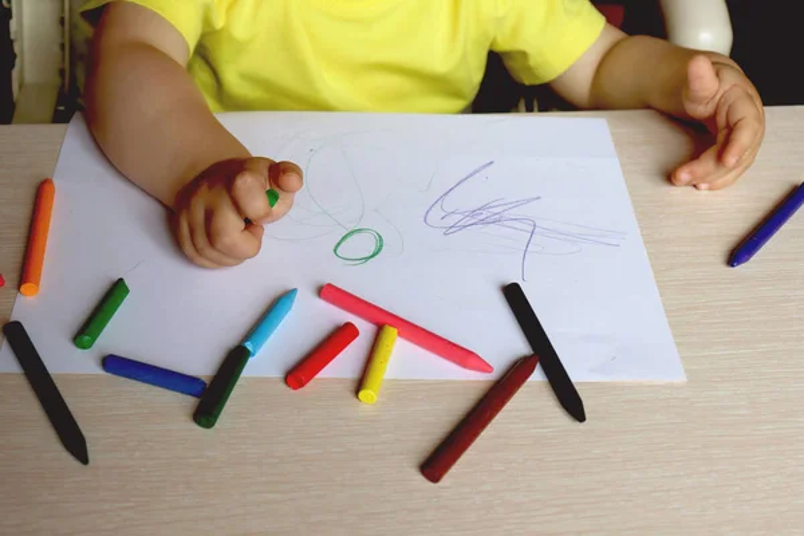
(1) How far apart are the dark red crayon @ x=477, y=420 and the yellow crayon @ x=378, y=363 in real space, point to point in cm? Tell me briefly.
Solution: Roughly 5.3 cm.
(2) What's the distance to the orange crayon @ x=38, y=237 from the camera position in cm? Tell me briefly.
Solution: Estimated at 61.5 cm.
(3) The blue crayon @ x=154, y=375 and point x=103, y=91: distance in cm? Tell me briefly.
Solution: Estimated: 19.2 cm.
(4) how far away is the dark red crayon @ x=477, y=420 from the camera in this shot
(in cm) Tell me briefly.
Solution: Around 54.3 cm.
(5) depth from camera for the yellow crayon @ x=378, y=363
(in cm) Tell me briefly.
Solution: 56.5 cm.
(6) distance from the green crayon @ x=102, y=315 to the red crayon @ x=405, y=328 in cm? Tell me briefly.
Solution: About 13.8 cm, straight-line.
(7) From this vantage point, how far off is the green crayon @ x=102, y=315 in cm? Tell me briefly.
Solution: Close to 57.7 cm.
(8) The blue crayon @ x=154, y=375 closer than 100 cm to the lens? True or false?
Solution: True
